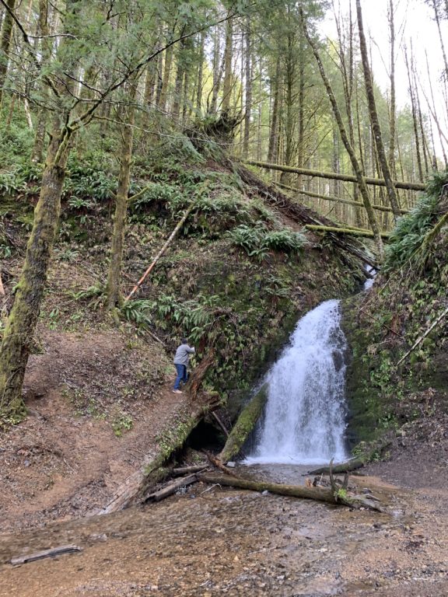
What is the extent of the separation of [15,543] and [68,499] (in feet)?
3.72

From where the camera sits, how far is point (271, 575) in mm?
3473

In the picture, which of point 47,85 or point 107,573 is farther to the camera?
point 47,85

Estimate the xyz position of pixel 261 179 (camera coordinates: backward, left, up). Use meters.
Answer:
(-16.38, -1.66, 5.21)

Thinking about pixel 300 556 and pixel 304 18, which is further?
pixel 304 18

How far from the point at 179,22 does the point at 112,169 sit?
32.6ft

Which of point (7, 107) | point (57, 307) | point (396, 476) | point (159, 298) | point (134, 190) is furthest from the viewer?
point (7, 107)

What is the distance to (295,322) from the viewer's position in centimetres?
1177

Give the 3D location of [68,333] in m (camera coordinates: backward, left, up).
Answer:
(-9.12, 3.80, -0.85)

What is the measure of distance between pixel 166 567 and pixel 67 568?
97 centimetres

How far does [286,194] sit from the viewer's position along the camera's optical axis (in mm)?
16094

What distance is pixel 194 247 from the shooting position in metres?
13.0

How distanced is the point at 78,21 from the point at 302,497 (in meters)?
7.43

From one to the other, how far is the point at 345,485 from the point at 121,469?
11.9 feet

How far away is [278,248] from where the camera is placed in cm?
1305

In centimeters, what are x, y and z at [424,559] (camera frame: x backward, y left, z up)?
(-366, -197, -256)

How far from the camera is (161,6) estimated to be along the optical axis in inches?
185

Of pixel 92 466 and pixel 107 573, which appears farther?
pixel 92 466

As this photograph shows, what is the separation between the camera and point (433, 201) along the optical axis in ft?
32.6

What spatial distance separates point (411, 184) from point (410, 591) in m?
11.6

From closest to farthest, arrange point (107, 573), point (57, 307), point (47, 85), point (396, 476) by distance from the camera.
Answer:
point (107, 573)
point (47, 85)
point (396, 476)
point (57, 307)

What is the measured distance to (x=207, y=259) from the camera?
40.8 ft

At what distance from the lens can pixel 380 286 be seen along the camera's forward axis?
1064cm
